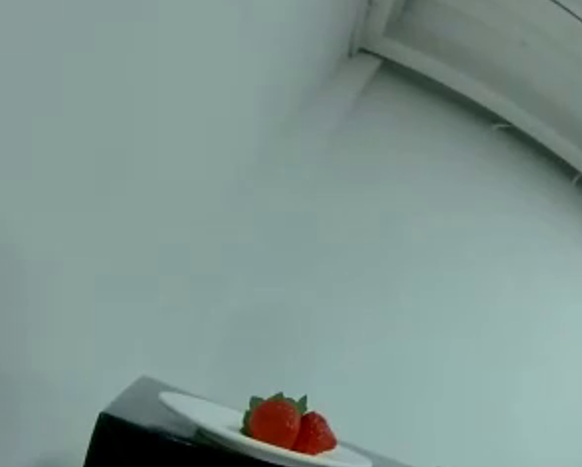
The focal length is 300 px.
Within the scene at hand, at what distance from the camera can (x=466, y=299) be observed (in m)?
0.936

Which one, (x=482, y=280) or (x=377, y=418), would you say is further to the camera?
(x=482, y=280)

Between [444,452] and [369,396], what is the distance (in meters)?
0.319

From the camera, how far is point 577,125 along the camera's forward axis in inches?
47.23

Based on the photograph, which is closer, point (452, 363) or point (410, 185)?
point (452, 363)

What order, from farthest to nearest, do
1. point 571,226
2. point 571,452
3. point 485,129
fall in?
point 485,129 → point 571,226 → point 571,452

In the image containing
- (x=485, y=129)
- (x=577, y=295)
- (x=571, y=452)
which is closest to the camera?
(x=571, y=452)

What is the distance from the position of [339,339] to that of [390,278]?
0.931 feet

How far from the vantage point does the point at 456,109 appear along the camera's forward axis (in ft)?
4.772

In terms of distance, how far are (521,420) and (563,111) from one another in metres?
1.620

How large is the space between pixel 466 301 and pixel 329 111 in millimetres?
968

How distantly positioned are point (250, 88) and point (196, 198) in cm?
33.6

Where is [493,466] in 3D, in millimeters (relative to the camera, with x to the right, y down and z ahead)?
(625, 753, 619)

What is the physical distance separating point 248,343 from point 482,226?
1.002m

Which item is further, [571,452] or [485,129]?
[485,129]

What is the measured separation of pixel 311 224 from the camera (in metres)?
1.102

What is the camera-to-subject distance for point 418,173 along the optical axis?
1.225 metres

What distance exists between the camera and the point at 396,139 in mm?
1317

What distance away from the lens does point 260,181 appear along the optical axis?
3.834ft

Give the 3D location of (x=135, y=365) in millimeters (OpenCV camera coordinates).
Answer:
(-436, 313, 779)

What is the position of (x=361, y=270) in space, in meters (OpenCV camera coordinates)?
(0.232, 0.119, 1.013)

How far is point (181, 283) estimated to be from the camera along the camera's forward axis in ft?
3.052

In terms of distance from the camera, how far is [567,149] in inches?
46.38
